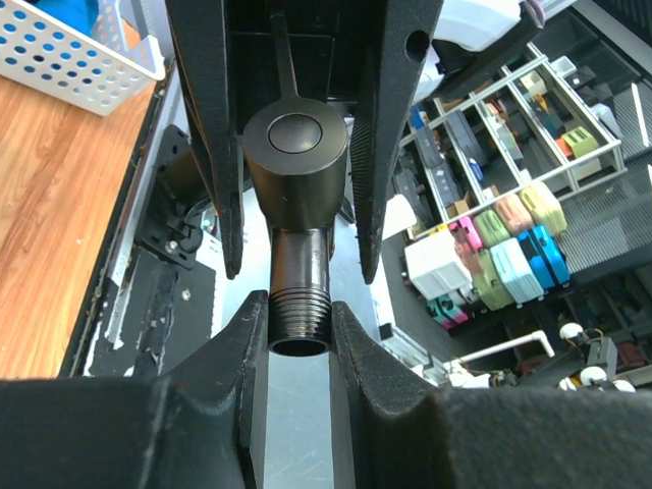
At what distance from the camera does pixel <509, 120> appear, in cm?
452.8 centimeters

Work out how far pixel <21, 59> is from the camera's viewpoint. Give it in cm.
36.0 centimeters

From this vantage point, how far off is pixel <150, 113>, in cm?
53.6 centimeters

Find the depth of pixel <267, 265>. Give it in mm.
596 millimeters

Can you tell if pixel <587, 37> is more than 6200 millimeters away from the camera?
No

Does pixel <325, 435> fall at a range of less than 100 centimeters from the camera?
Yes

